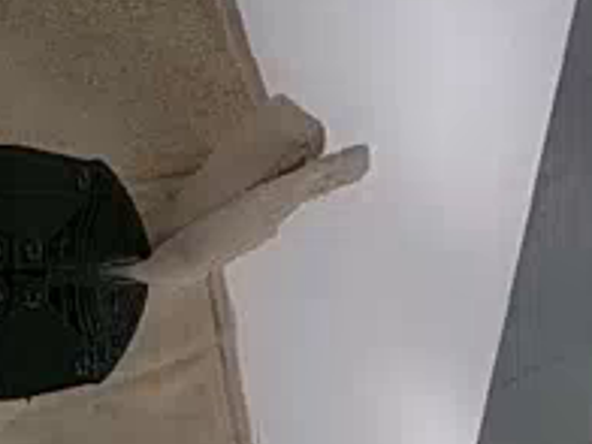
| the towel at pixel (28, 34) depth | 31.1 cm |
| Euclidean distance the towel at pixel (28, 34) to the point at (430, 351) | 40.3 cm |
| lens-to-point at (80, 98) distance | 33.3 cm |
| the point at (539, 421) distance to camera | 274.3 cm |
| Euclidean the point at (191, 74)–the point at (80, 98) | 5.5 cm |
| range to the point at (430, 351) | 56.8 cm |
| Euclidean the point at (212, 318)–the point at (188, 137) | 13.4 cm |
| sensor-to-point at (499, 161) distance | 47.3 cm |
